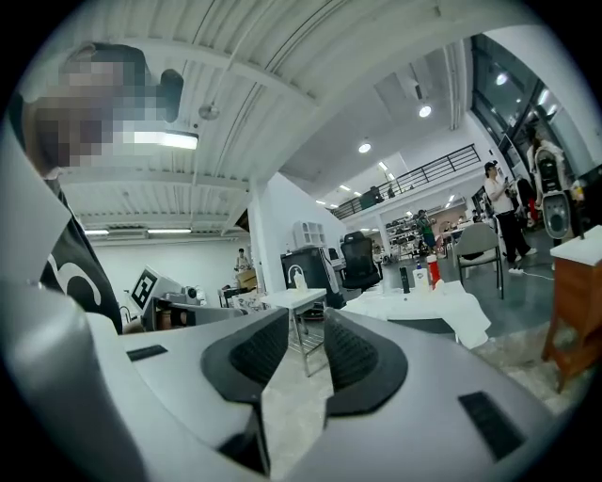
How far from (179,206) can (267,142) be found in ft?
8.722

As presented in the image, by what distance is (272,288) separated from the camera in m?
1.974

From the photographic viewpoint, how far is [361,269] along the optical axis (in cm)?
207.9

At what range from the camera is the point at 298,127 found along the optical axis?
1457 mm

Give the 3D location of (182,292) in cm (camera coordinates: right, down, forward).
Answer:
(-20.9, 9.2, 19.3)

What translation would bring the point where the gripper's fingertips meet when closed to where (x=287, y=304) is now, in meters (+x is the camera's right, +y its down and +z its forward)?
(-0.134, 0.545, 1.112)

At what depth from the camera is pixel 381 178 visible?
6.003 meters

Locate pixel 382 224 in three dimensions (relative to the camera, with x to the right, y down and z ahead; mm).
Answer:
(3578, -650, 5872)

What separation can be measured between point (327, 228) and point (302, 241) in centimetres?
146.7

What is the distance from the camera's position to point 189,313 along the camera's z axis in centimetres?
14.2

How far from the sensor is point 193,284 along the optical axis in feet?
11.811

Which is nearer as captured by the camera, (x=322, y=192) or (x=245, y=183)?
(x=245, y=183)

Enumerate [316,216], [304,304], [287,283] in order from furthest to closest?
[316,216] > [287,283] > [304,304]

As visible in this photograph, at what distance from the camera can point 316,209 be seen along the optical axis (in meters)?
4.614

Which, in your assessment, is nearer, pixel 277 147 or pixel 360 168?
pixel 277 147

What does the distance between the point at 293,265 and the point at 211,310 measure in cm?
188.7

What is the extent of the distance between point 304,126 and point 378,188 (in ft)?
19.561

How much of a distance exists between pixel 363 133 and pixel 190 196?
248.42 inches

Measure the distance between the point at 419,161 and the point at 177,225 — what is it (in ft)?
29.941

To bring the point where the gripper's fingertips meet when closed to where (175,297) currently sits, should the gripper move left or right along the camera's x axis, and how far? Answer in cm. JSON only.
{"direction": "left", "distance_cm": 18.9}

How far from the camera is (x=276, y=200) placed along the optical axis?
3515mm

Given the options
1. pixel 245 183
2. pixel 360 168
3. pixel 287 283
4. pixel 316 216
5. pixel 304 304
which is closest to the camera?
pixel 304 304

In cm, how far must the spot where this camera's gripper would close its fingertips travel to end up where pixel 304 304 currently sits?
136.4

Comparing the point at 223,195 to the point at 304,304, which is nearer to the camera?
the point at 304,304

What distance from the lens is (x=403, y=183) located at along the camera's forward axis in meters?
5.297

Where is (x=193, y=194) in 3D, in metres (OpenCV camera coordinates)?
(-2.102, -0.856, 2.255)

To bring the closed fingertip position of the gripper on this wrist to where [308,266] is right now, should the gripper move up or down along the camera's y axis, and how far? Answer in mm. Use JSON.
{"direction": "down", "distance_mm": 337}
